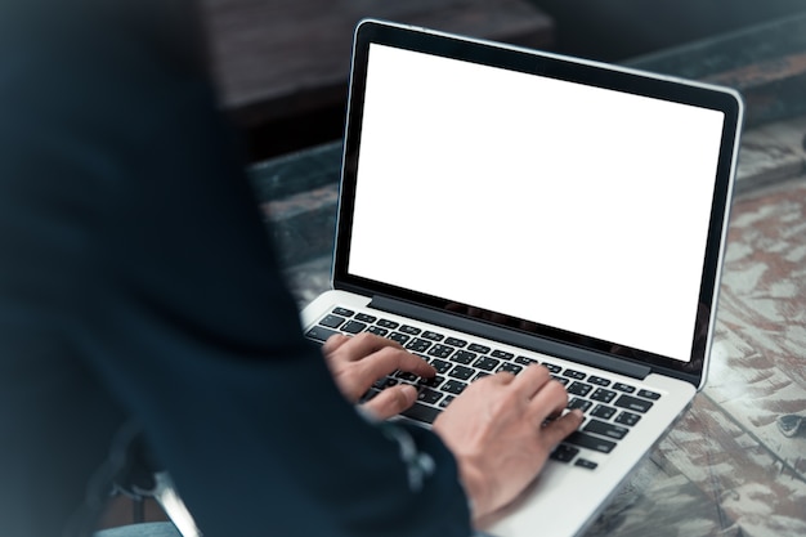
Say the depth of the laptop keyboard at <488, 359>.
The camera is 1.42 meters from the laptop keyboard at <488, 359>.

The laptop hinge at <511, 336>, the laptop keyboard at <488, 359>: bigger?
It'd be the laptop keyboard.

